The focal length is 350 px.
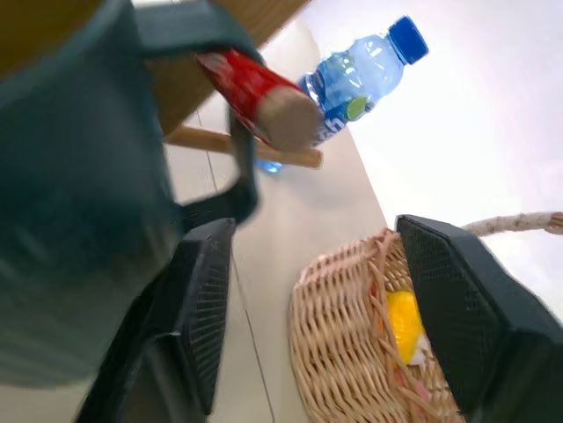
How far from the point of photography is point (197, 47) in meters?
0.08

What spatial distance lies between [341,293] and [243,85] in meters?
0.22

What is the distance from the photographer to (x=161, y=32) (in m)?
0.07

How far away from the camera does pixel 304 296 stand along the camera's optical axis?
1.020 feet

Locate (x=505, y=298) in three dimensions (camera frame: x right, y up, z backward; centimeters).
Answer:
(4.1, -1.6, -6.2)

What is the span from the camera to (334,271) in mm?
303

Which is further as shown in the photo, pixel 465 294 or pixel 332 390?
pixel 332 390

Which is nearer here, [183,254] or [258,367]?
[183,254]

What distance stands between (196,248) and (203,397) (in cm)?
3.0

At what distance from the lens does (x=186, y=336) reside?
0.06 m

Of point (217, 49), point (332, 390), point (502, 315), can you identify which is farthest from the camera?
point (332, 390)

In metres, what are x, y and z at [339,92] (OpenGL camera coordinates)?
(0.058, 0.110, -0.320)

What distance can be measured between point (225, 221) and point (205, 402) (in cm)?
4.1

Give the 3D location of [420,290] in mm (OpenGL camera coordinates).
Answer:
(36, -20, -86)

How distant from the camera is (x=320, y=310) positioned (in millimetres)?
287

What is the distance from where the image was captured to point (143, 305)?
63 millimetres

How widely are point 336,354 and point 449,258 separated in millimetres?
214

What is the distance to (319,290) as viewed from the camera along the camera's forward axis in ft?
0.99

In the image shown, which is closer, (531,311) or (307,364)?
(531,311)

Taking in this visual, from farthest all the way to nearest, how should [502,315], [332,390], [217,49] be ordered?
[332,390]
[217,49]
[502,315]

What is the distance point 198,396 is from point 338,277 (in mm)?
239

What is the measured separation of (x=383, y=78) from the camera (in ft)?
1.02
